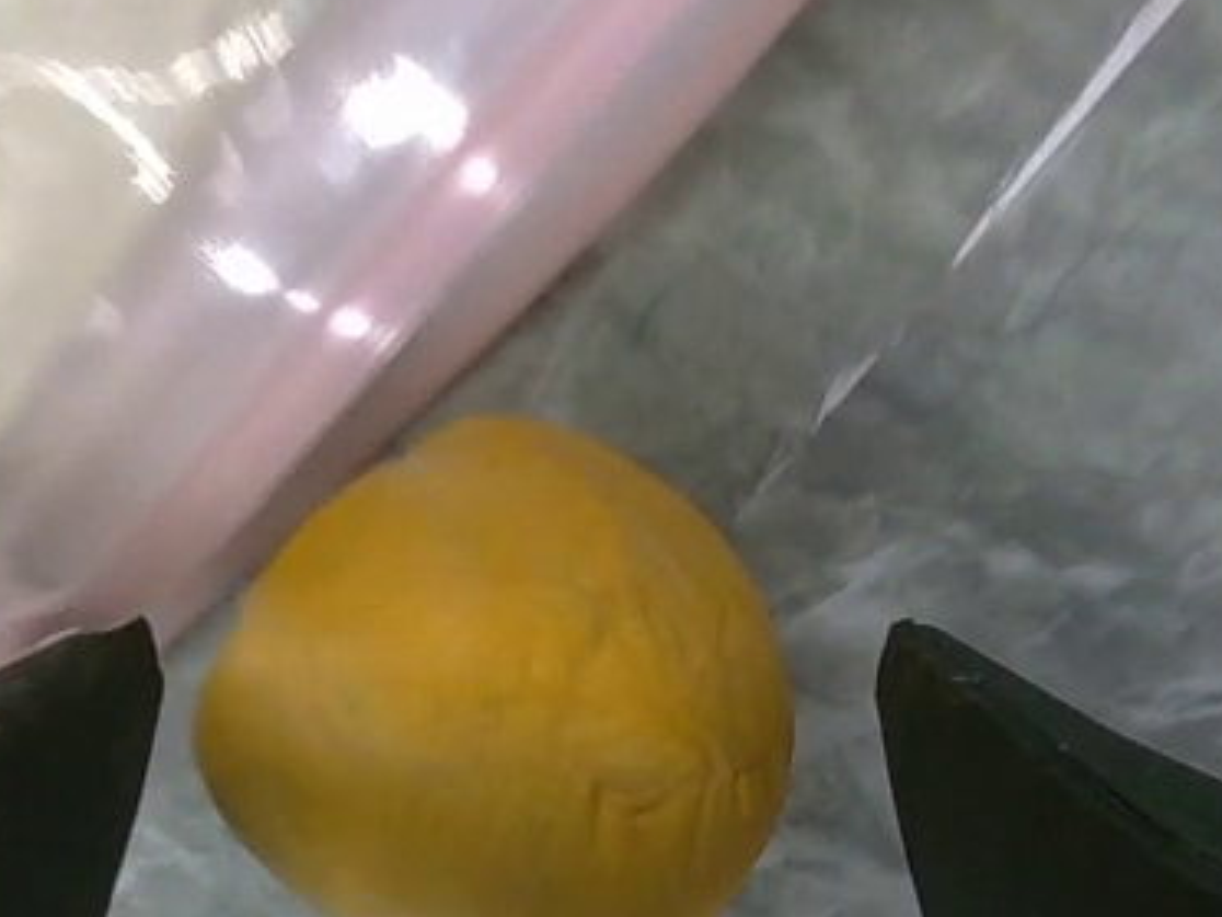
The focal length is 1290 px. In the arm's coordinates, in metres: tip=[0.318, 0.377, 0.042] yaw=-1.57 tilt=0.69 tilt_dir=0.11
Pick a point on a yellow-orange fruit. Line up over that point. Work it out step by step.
Yellow-orange fruit: pixel (500, 698)
Spot straight below the gripper: (511, 653)
Offset right in the image ≈ 0.004 m
Offset up in the image ≈ 0.005 m, ignoring height (the point only appears below the landing spot because of the viewpoint)
Image right, in the arm's axes = (cos(yaw), sin(yaw)) = (cos(-1.57), sin(-1.57)) = (0.001, -1.000)
Image up, in the arm's axes = (-sin(yaw), cos(yaw)) = (1.000, 0.001)
Move = offset right × image right + offset up × image up = 0.004 × (0.001, -1.000) + 0.005 × (1.000, 0.001) = (0.005, -0.004) m
Target = tip + move = (0.318, 0.377) + (0.005, -0.004) = (0.323, 0.373) m
Distance to move = √(0.005² + (-0.004)²) = 0.006 m
Lined up to begin with (within 0.02 m)? 0.006 < 0.02, so yes
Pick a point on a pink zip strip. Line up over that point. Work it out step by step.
Pink zip strip: pixel (596, 106)
Spot straight below the gripper: (511, 653)
Offset right in the image ≈ 0.008 m
Offset up in the image ≈ 0.062 m
Image right, in the arm's axes = (cos(yaw), sin(yaw)) = (cos(-1.57), sin(-1.57)) = (0.001, -1.000)
Image up, in the arm's axes = (-sin(yaw), cos(yaw)) = (1.000, 0.001)
Move = offset right × image right + offset up × image up = 0.008 × (0.001, -1.000) + 0.062 × (1.000, 0.001) = (0.062, -0.008) m
Target = tip + move = (0.318, 0.377) + (0.062, -0.008) = (0.380, 0.369) m
Distance to move = √(0.062² + (-0.008)²) = 0.063 m
Lined up to begin with (within 0.02 m)? 0.063 ≥ 0.02, so no
